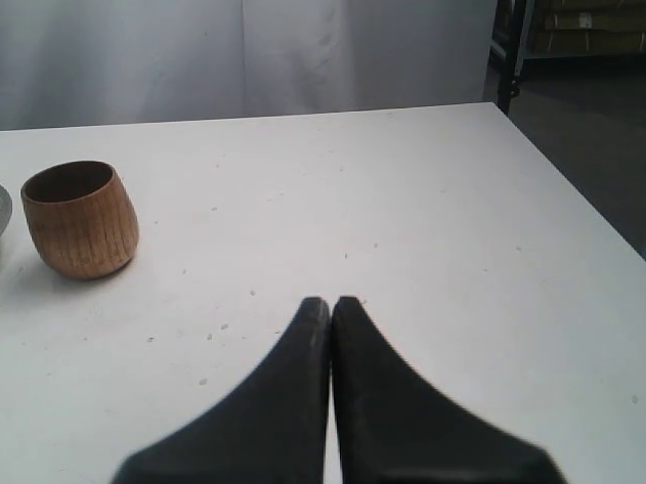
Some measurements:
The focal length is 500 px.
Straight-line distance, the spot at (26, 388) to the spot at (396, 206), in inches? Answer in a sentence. The distance separating the spot at (26, 388) and the spot at (396, 206) is roughly 13.1 inches.
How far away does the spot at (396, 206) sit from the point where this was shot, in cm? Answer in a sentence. The depth of the spot at (396, 206) is 49.2 centimeters.
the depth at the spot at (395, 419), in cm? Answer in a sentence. In camera coordinates, the spot at (395, 419) has a depth of 6.7 centimeters.
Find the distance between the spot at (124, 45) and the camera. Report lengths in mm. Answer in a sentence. Seen from the camera, the spot at (124, 45) lies at a depth of 795 millimeters.
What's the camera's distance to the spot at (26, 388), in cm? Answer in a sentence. From the viewpoint of this photo, the spot at (26, 388) is 32.7 centimeters away.
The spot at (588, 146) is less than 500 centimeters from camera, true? yes
